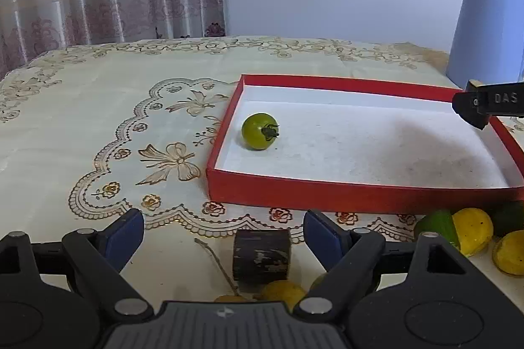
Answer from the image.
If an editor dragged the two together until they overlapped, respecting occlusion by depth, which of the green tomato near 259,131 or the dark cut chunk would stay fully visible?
the dark cut chunk
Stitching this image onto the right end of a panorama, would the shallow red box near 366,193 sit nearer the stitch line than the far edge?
no
